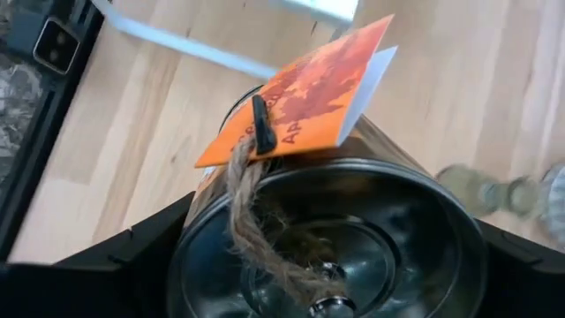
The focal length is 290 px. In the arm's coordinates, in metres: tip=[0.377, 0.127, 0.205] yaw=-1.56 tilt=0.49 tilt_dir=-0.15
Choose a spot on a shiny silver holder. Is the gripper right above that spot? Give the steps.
Shiny silver holder: pixel (335, 238)
Where the gripper would land: (308, 206)
Gap right in the picture ≈ 0.001 m
Gap up in the picture ≈ -0.007 m
Picture right, in the arm's axes = (cos(yaw), sin(yaw)) = (cos(-1.56), sin(-1.56)) = (0.011, -1.000)
Picture up, in the arm's axes = (-sin(yaw), cos(yaw)) = (1.000, 0.011)
Move = gap right × picture right + gap up × picture up = 0.001 × (0.011, -1.000) + (-0.007) × (1.000, 0.011) = (-0.007, -0.001) m
New position = tip + move = (0.377, 0.127) + (-0.007, -0.001) = (0.370, 0.126) m
Length of the move = √((-0.007)² + (-0.001)²) = 0.007 m
Lined up (within 0.02 m)? 0.007 < 0.02, so yes
